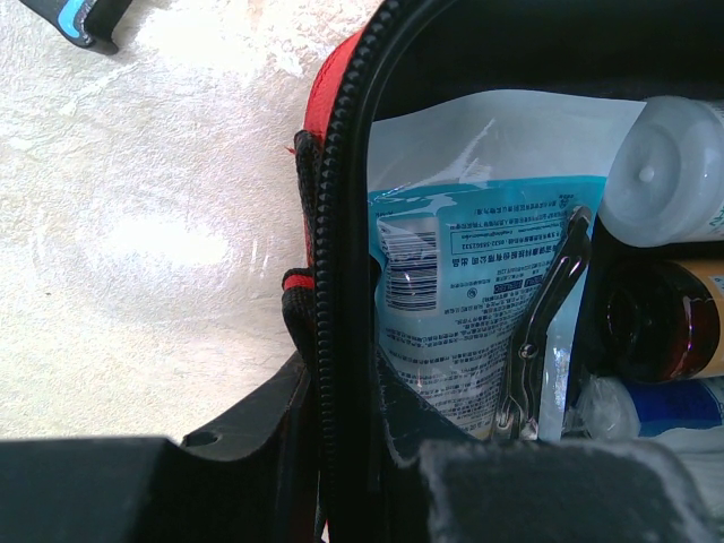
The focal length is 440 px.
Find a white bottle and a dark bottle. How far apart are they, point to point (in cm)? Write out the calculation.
White bottle: pixel (664, 187), depth ≈ 14.3 cm
Dark bottle: pixel (662, 308), depth ≈ 15.3 cm
Difference across the image ≈ 4.1 cm
Depth difference = 15.3 - 14.3 = 1.0 cm
Straight-line distance = √(difference across the image² + depth difference²) = √(4.1² + 1.0²) = 4.2 cm
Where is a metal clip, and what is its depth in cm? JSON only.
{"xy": [518, 406], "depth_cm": 16.7}
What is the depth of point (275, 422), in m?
0.081
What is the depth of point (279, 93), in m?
0.144
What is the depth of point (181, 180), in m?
0.149
